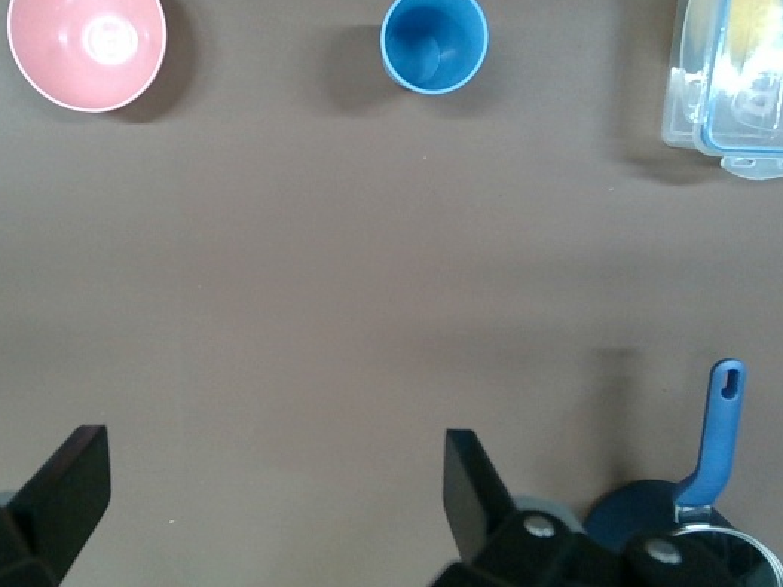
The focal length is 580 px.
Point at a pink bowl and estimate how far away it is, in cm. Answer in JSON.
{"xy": [86, 30], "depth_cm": 52.7}
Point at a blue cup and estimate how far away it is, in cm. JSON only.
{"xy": [433, 37], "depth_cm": 52.4}
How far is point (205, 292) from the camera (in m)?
0.581
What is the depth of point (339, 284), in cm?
58.1
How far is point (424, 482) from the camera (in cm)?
61.9
